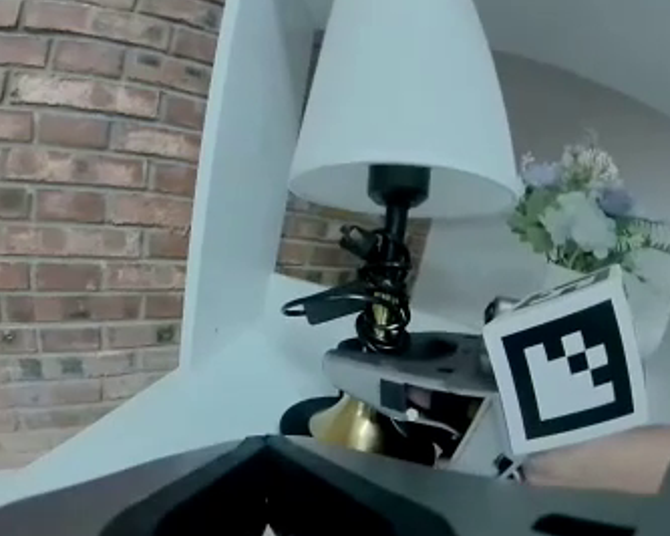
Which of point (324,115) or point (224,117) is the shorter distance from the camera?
The nearer one is point (324,115).
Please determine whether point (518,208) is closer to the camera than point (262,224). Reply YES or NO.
YES.
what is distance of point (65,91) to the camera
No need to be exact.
30 cm, roughly.
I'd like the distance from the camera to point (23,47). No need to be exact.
Close to 23 cm.
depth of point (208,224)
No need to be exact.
About 27 cm from the camera.
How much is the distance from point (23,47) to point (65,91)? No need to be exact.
10 cm
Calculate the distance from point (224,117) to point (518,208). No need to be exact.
It's about 32 cm.
